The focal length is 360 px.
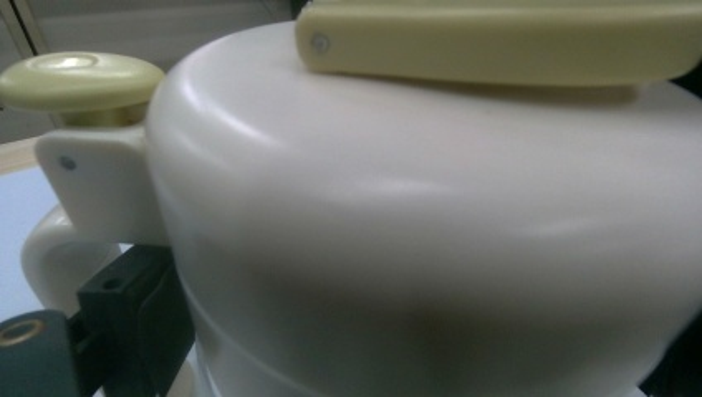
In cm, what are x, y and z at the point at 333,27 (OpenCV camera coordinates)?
(-0.3, -2.9, 6.1)

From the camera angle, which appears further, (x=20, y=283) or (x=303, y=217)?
(x=20, y=283)

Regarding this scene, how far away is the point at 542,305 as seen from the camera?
0.140 feet

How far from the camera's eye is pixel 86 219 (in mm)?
72

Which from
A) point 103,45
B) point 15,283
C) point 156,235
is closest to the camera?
point 156,235

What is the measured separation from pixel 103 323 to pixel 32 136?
1410 millimetres

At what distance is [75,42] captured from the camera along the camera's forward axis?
1.059m

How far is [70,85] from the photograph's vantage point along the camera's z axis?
6.2 cm

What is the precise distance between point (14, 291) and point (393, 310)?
7.18 inches

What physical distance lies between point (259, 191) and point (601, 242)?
0.141 ft

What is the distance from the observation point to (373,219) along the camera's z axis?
45 mm

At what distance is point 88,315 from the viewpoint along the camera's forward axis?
0.192ft

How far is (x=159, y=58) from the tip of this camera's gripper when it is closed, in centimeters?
138.7

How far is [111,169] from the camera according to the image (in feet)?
0.213

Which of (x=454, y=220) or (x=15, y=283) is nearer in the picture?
(x=454, y=220)

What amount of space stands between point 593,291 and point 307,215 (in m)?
0.036

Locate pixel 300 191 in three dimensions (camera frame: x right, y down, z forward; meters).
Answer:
(-0.007, -0.001, 0.047)

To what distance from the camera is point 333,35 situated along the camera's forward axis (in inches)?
2.41

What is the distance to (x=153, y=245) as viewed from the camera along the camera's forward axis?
72 millimetres

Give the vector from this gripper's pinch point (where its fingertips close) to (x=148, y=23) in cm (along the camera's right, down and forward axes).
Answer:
(-66.8, -57.5, 104.2)

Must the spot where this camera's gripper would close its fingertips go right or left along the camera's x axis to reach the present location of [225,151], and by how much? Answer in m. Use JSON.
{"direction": "left", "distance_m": 0.027}

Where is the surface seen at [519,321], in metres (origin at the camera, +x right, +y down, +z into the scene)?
(0.020, 0.015, 0.044)

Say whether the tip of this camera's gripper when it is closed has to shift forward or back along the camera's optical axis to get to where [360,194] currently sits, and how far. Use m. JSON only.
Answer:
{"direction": "back", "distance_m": 0.068}

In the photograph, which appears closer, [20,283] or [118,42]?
[20,283]

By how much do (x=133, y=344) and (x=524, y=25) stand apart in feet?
0.263

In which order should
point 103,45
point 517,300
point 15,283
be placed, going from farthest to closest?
point 103,45, point 15,283, point 517,300
